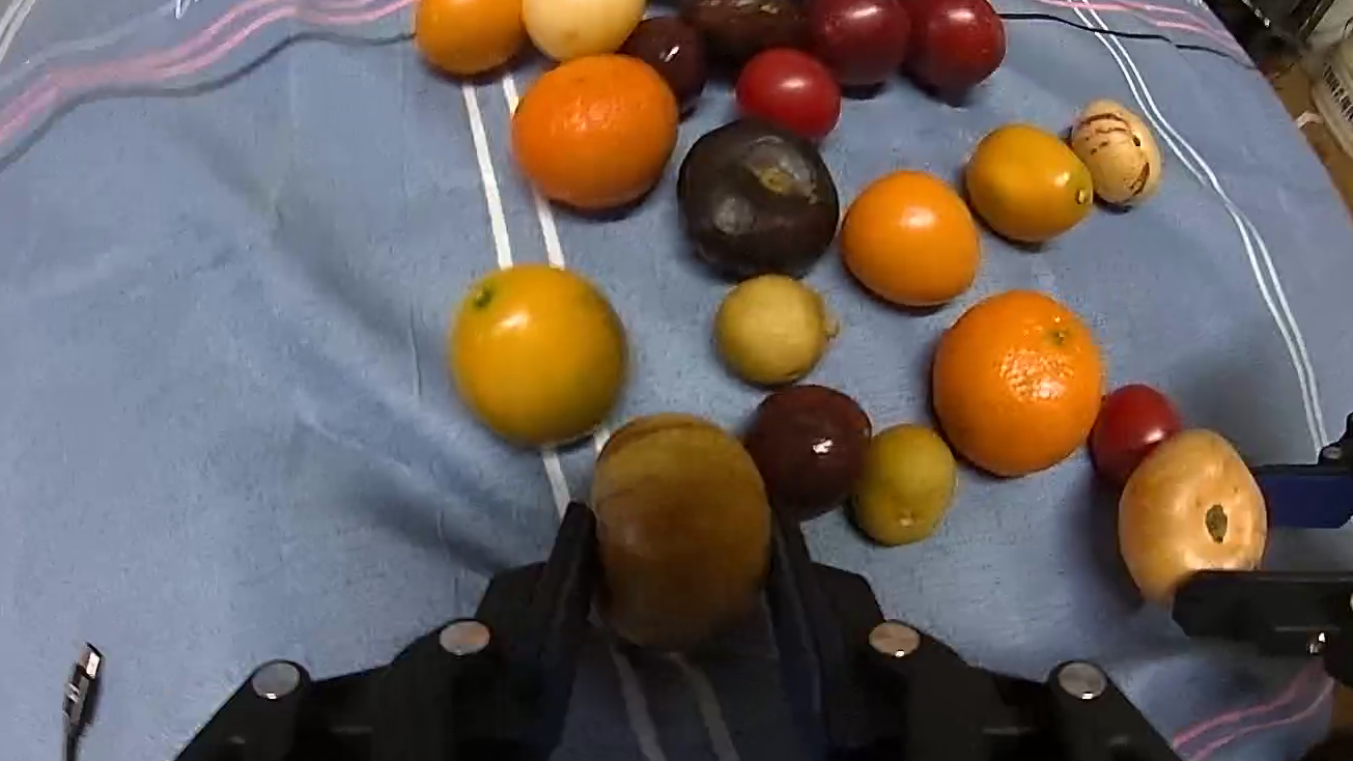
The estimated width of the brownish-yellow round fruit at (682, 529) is 3cm.
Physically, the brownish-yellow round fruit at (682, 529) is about 4cm in length.
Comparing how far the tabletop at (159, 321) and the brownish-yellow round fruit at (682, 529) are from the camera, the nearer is the brownish-yellow round fruit.
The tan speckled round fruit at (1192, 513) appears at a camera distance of 11cm.
